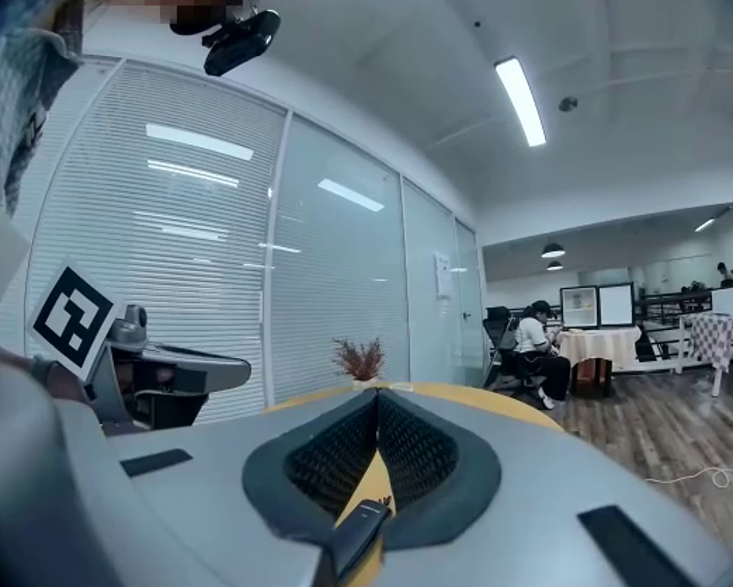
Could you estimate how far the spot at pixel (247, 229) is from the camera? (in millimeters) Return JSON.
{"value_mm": 920}
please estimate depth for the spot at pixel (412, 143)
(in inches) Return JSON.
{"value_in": 78}
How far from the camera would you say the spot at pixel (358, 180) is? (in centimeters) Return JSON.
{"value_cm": 142}
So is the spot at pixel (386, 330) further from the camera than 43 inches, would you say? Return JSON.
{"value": true}
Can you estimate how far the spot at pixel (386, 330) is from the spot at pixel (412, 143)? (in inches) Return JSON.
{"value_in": 79}
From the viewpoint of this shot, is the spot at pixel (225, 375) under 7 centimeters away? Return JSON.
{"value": false}
